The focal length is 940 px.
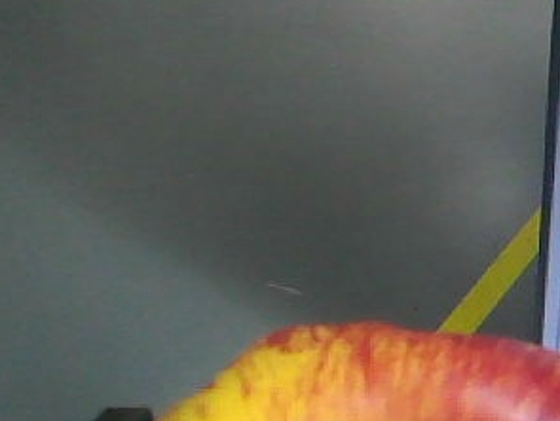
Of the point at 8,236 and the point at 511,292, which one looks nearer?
the point at 511,292

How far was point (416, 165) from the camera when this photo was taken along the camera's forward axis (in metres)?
1.81

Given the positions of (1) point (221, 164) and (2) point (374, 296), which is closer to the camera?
(2) point (374, 296)

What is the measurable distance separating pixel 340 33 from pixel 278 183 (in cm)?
47.7

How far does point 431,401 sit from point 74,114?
2063 mm

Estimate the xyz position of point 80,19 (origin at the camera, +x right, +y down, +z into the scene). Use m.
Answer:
(-0.466, -0.452, 2.343)

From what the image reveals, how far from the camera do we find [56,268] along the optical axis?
1794 millimetres

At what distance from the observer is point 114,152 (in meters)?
1.99

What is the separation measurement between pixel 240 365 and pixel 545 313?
982mm

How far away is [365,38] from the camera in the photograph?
2.11 meters

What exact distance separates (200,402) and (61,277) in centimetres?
172.0

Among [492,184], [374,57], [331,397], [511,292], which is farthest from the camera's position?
[374,57]

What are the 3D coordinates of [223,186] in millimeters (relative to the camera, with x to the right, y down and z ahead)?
(-109, -46, 1863)

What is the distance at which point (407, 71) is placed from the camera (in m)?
2.00

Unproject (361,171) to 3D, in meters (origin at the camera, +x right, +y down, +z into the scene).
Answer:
(0.158, -0.076, 1.821)

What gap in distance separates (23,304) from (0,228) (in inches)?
8.31

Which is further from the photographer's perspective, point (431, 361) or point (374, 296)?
point (374, 296)

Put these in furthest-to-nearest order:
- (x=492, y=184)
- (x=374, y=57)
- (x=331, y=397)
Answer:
(x=374, y=57), (x=492, y=184), (x=331, y=397)

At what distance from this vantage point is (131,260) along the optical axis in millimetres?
1774

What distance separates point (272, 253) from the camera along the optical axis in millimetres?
1721

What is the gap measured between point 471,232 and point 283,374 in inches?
63.06

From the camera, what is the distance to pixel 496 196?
1.71 metres

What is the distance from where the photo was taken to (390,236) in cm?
169.5
